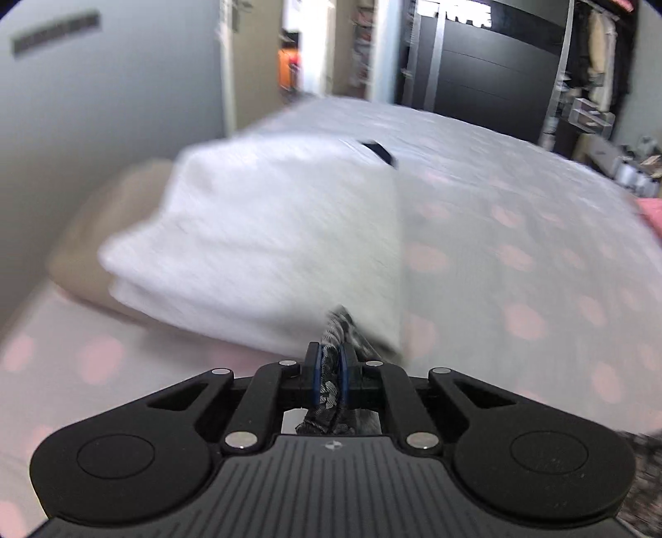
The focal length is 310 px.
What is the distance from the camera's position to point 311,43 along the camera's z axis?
269.1 cm

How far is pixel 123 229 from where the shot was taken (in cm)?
34.5

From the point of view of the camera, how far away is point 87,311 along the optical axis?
0.330m

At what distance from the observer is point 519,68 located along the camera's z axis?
4.923 feet

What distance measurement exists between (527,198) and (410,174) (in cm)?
28.8

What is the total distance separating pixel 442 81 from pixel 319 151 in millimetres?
2085

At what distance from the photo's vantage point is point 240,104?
1.711m

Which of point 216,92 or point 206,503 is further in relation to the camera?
point 216,92

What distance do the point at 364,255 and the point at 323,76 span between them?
137.84 inches

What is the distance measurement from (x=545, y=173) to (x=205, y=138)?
1701 millimetres

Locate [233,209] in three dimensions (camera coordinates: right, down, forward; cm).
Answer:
(-8.7, -5.6, 24.8)

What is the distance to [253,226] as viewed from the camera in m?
0.236

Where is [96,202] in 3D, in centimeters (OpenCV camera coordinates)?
(-38.7, -11.8, 37.8)

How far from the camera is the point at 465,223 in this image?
50.4 centimetres

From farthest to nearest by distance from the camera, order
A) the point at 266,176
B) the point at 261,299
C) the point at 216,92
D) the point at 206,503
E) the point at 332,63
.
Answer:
1. the point at 332,63
2. the point at 216,92
3. the point at 266,176
4. the point at 261,299
5. the point at 206,503

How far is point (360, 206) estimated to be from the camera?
268 millimetres

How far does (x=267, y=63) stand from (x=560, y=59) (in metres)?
2.108

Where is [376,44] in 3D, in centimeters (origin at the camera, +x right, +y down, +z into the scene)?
(28.5, -163.1, 172.2)

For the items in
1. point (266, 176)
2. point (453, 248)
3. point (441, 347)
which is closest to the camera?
point (266, 176)

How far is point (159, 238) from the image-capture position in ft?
0.719

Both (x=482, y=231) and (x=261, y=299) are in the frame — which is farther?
(x=482, y=231)

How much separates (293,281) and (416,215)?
1.168 ft

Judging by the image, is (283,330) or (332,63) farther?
(332,63)
